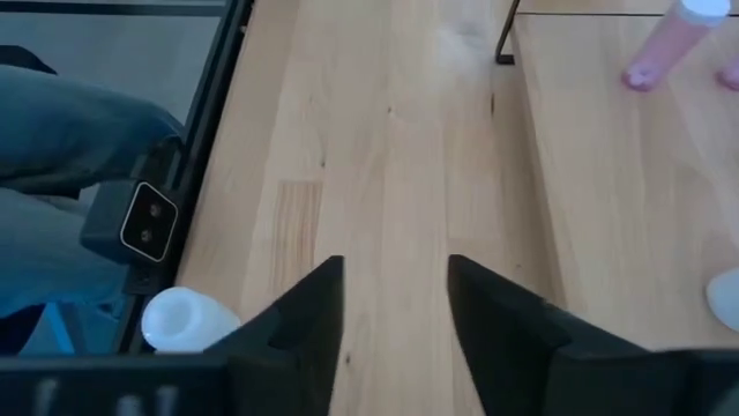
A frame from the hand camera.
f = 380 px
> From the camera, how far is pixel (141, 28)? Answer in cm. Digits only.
148.1
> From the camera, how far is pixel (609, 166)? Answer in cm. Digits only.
24.0
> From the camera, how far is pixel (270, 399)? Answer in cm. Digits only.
4.7
